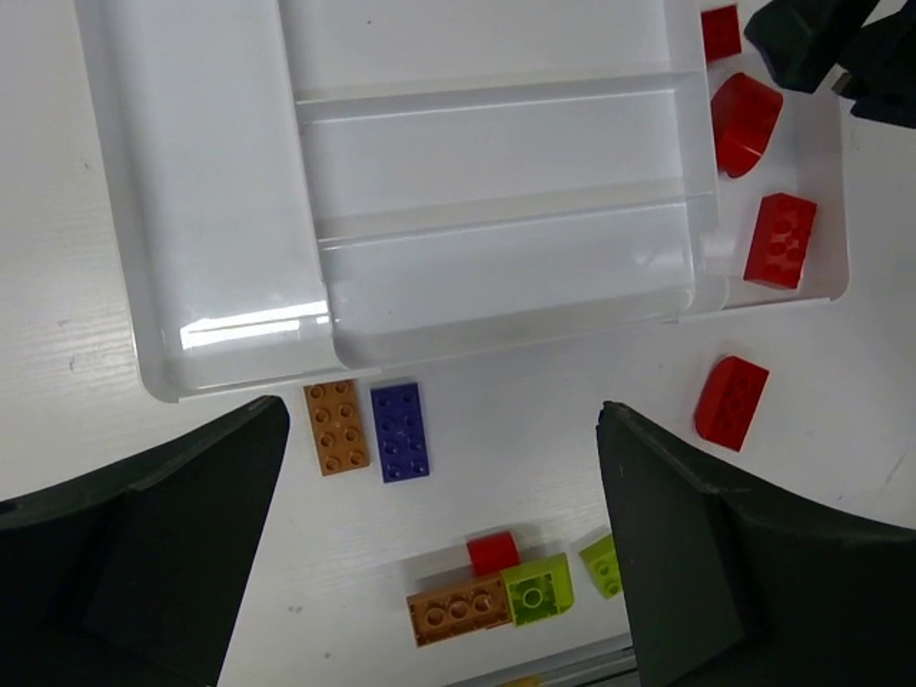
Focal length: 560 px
Tell me whether the jaws would still fall short of the purple lego at <395, 404> once pushed 5.4 centimeters along their axis. yes
What lateral offset do the fingertips have to make up to be aligned with the purple lego at <395, 404>, in cm? Roughly is fine. left by 4 centimeters
Which way is the orange-brown lego at <338, 432> from the gripper, left or right? left
